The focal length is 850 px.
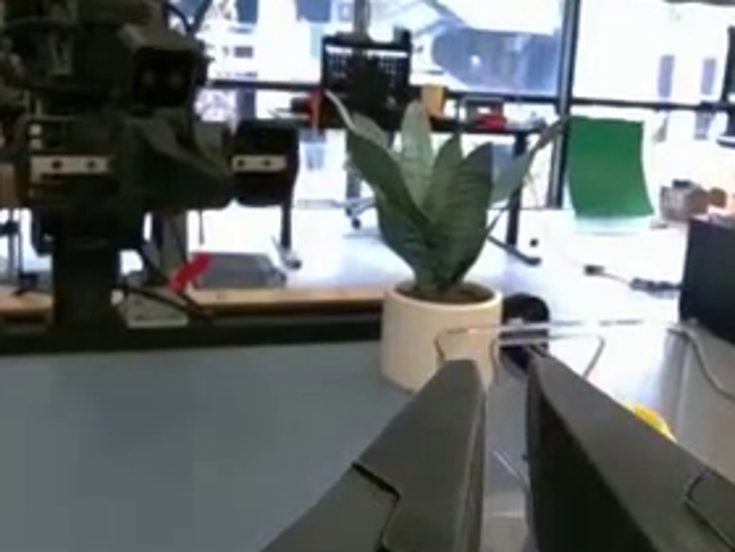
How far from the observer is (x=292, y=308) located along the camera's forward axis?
78.7 cm

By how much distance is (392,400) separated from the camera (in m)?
0.636

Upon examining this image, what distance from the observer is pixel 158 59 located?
561 mm

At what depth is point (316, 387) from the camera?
64.5 cm

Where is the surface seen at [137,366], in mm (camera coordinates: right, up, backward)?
(-172, -68, -664)

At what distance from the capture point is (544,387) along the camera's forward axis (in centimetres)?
9.4

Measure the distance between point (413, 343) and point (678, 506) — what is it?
1.975ft

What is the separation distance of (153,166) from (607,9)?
3833 mm

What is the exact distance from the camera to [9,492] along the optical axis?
0.466m

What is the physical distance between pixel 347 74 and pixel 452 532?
3584mm

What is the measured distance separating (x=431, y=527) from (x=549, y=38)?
418.3 centimetres

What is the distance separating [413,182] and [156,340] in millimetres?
251

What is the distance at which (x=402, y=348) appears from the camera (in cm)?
67.2

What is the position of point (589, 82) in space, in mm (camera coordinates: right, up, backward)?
(1074, 932, -4022)

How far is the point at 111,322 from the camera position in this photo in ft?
2.396

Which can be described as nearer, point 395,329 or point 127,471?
point 127,471

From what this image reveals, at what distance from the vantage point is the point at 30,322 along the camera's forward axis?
0.728 meters

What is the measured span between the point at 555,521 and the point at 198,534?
0.377 metres

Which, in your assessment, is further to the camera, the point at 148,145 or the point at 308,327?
the point at 308,327

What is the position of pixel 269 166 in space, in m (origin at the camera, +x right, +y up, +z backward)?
(-0.069, 0.078, -0.618)

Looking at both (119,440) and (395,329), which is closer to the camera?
(119,440)
